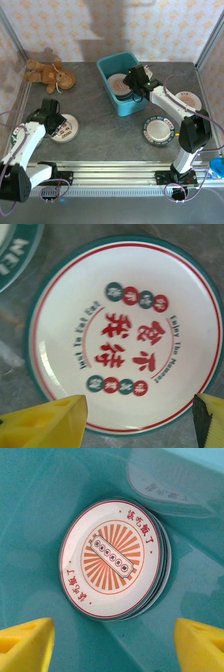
the green-rimmed plate at pixel (7, 252) horizontal offset from tool tip:
left by 93 mm
gripper-frame up/down to the green-rimmed plate at pixel (7, 252):
up by 70 mm
the green-rimmed plate at pixel (7, 252) distance from viewpoint:
129 mm
